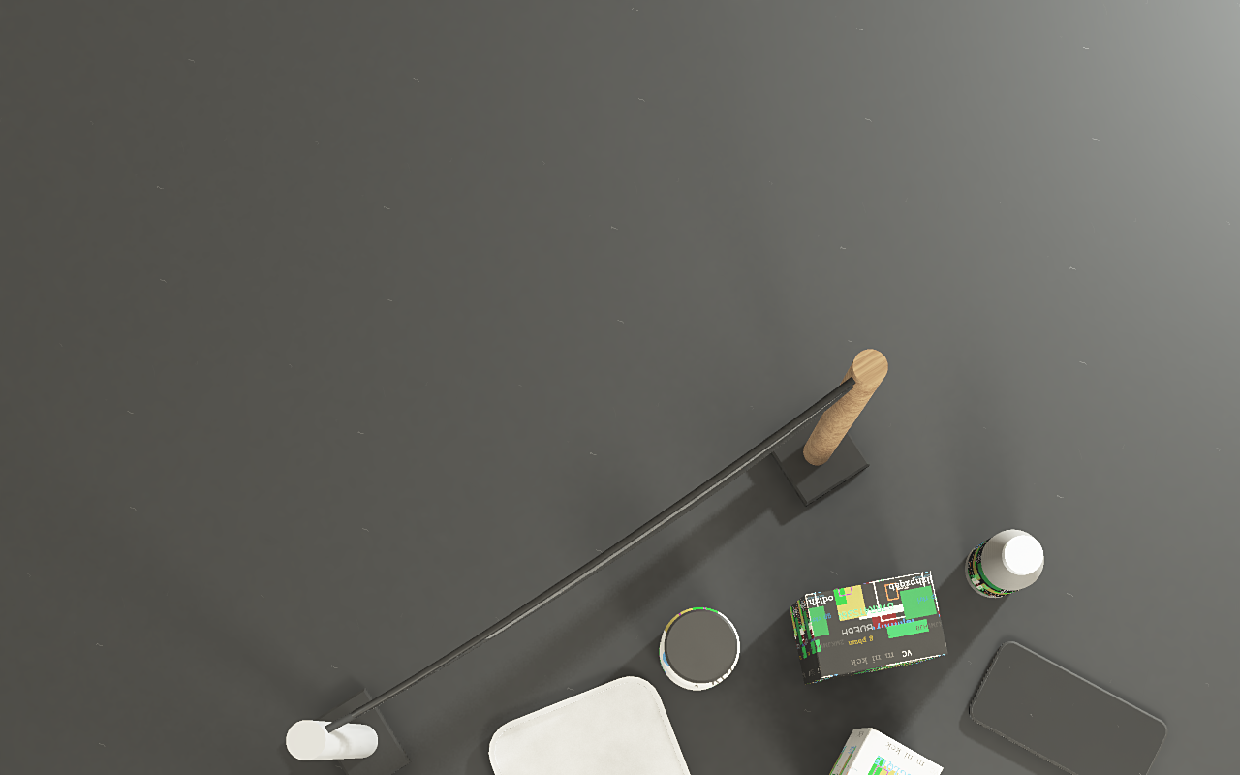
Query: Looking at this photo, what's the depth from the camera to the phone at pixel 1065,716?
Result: 176cm.
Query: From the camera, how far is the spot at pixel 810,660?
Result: 168cm.
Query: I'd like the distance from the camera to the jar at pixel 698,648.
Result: 166cm.
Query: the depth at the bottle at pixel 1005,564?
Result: 166cm.
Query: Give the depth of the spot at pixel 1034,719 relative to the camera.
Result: 176cm.
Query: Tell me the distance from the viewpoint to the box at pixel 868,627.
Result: 162cm.
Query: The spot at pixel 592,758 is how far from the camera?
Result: 176cm.
